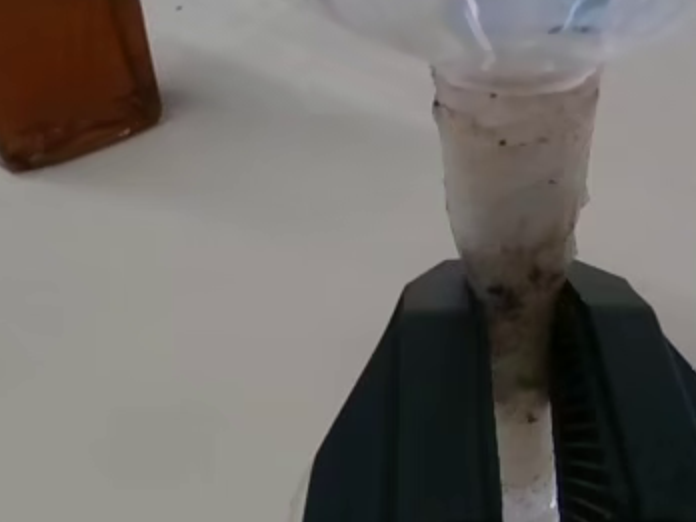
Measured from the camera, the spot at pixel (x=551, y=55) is 7 centimetres away.
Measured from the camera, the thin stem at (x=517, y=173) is 7 centimetres away.
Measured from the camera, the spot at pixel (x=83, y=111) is 25 centimetres away.
